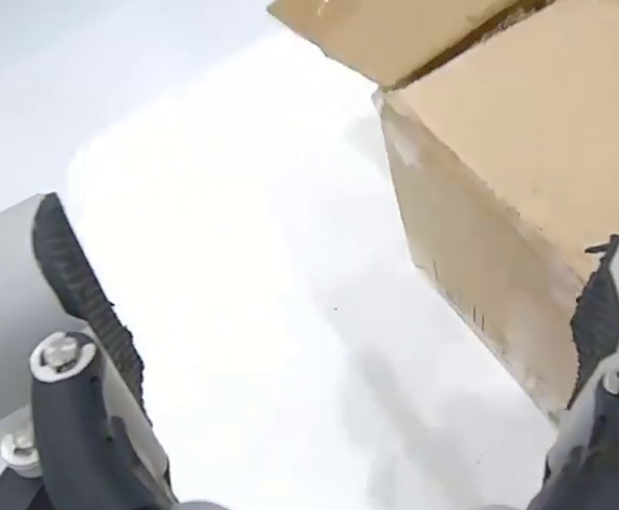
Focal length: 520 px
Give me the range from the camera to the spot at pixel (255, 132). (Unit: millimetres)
419 millimetres
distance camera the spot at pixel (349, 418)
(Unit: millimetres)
303 millimetres
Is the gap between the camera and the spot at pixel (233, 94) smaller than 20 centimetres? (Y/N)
N
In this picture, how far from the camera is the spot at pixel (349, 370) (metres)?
0.315 metres
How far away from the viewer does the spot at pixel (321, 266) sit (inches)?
13.8 inches
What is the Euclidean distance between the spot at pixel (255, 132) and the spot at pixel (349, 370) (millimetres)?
210 millimetres
